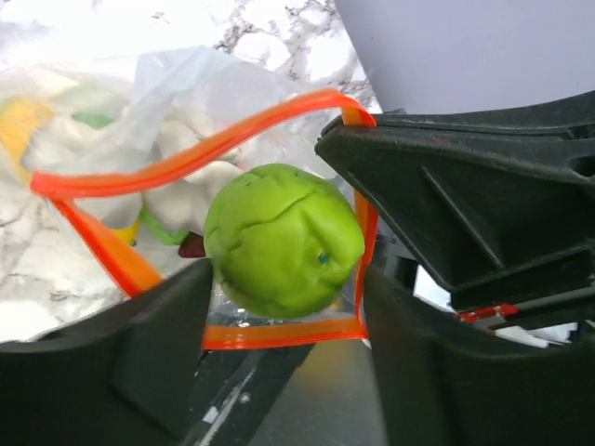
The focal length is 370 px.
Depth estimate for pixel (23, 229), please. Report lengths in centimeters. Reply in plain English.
The camera sees pixel (23, 229) at a depth of 27.8 centimetres.
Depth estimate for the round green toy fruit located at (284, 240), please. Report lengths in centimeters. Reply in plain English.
The camera sees the round green toy fruit located at (284, 240) at a depth of 13.0 centimetres.
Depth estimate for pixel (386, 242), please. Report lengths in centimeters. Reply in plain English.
The camera sees pixel (386, 242) at a depth of 37.5 centimetres.
